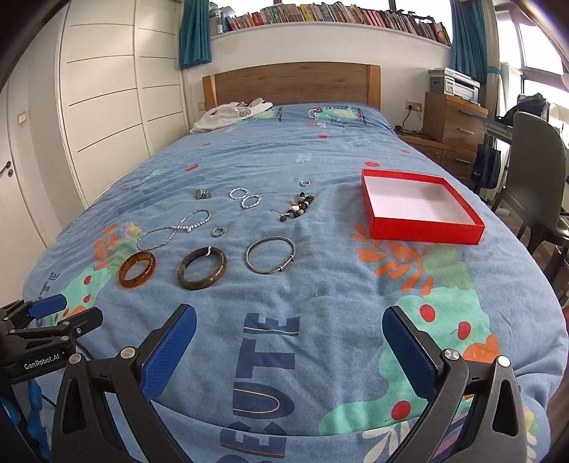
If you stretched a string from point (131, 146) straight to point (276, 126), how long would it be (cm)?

~105.4 cm

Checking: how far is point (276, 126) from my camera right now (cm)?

~113.3 cm

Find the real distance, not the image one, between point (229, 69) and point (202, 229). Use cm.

~194.6 cm

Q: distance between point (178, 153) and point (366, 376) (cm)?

~105.1 cm

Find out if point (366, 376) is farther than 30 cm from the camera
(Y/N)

N

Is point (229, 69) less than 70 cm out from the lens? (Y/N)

N

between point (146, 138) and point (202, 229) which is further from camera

Point (146, 138)

